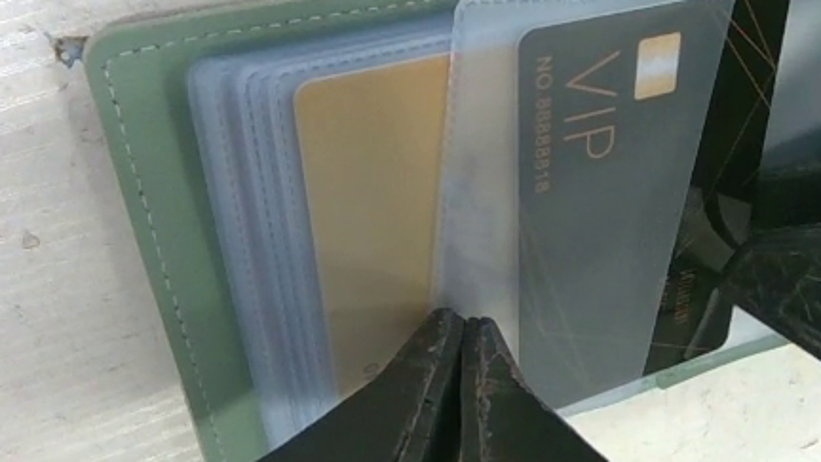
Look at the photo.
[request] If the tan-gold credit card at (367,113) started tipping sideways toward the black VIP card at (620,69), which side of the tan-gold credit card at (367,113), right or left as the camera sees it, would need a brace? Format: JSON
[reply] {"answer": "right"}
[request] Pushing the black VIP card at (620,69) away from the tan-gold credit card at (367,113): right or left, camera view? Format: JSON
[reply] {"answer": "right"}
